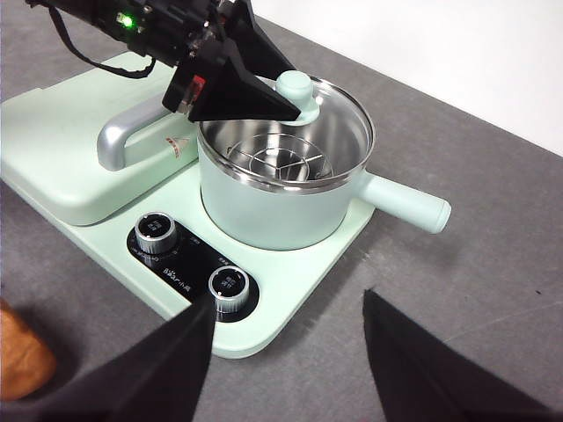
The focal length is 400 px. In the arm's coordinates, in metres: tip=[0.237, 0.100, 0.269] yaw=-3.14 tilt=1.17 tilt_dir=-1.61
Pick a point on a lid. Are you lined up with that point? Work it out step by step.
Lid: at (338, 111)
Going straight down, the gripper lands: below the image
Offset right in the image ~ 0.054 m
Offset up in the image ~ 0.269 m
Image right, in the arm's axes = (cos(yaw), sin(yaw)) = (cos(-3.14), sin(-3.14)) = (-1.000, -0.002)
Image up, in the arm's axes = (-sin(yaw), cos(yaw)) = (0.002, -1.000)
Move = offset right * image right + offset up * image up = 0.054 * (-1.000, -0.002) + 0.269 * (0.002, -1.000) = (-0.053, -0.269) m
New position = tip + move = (0.237, 0.100) + (-0.053, -0.269) = (0.184, -0.169) m
Distance to move = sqrt((-0.053)**2 + (-0.269)**2) = 0.274 m
Lined up (within 0.02 m)? 0.274 >= 0.02, so no
